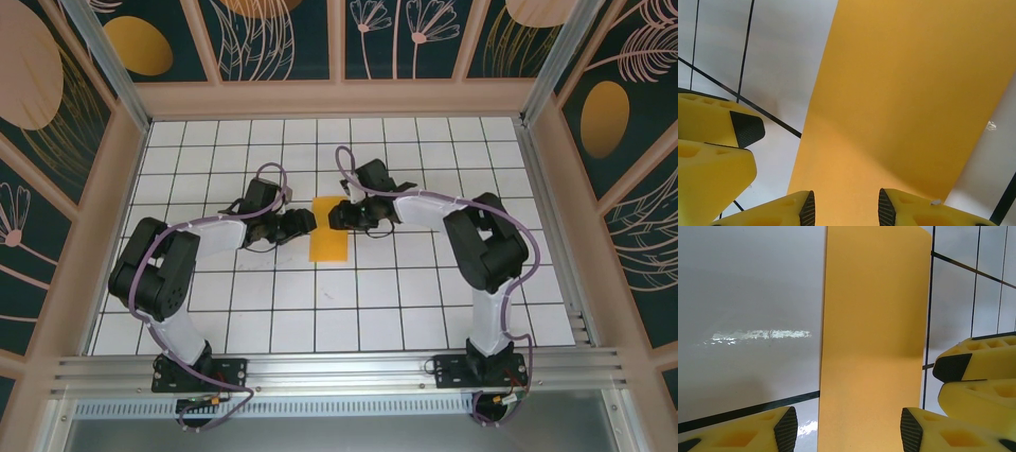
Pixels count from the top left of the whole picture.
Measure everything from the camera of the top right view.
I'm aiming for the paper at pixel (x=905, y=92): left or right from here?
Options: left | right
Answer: right
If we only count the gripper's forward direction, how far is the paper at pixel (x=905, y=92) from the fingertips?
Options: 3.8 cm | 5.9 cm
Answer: 3.8 cm
